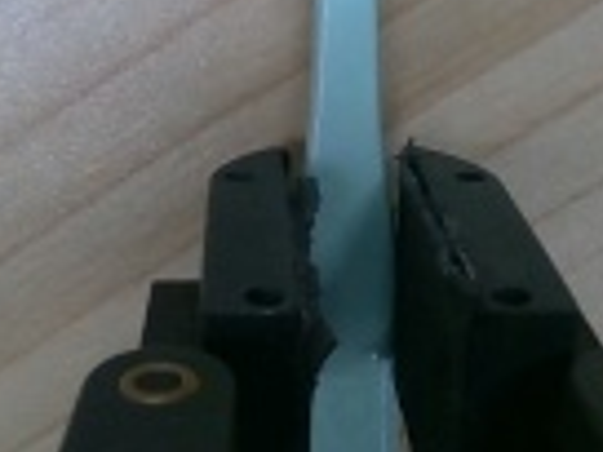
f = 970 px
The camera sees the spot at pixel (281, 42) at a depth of 10.6 centimeters.
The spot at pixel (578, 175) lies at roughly 11.2 centimeters from the camera.
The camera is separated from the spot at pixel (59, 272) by 11.2 centimeters.
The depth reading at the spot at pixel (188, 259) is 11.2 centimeters.
